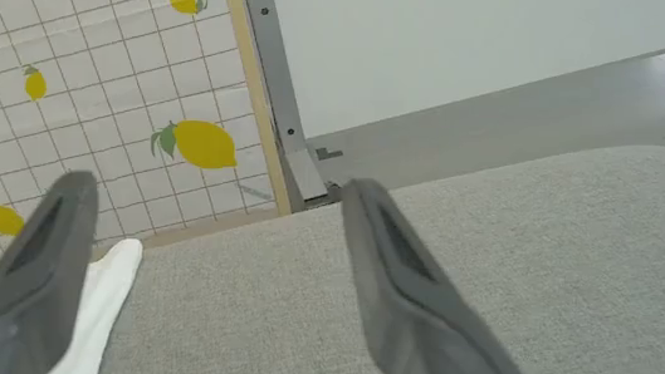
Question: Camera-to-pixel (x=461, y=251) range? Tell me briefly.
Answer: Around 14.3 inches.

Question: Is pixel (x=164, y=108) located more distant from the camera compared to pixel (x=619, y=78)?
Answer: nope

Question: Pixel (x=552, y=369) is how far from the camera? Answer in a sentence.
Answer: Pixel (x=552, y=369) sits about 11.4 inches away.

Question: What is the depth value of pixel (x=482, y=54)? Answer in a sentence.
Answer: It's about 43.7 inches away.

